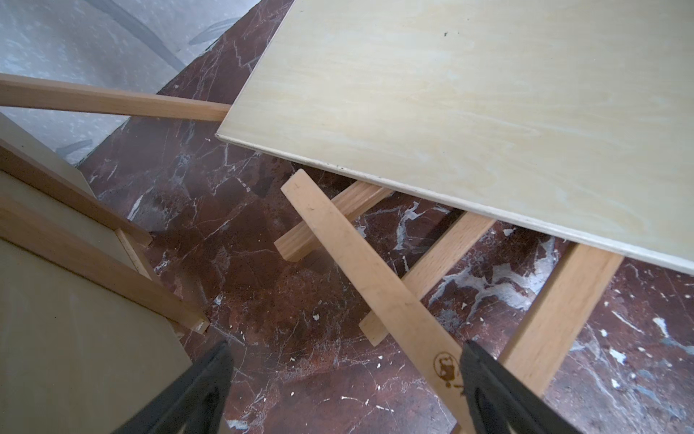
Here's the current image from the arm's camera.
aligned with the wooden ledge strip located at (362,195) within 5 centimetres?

Yes.

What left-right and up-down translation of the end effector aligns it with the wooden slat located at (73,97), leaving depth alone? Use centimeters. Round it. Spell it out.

Left by eighteen centimetres, then up by eight centimetres.

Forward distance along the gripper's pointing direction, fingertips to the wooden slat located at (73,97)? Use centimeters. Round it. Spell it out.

Twelve centimetres.

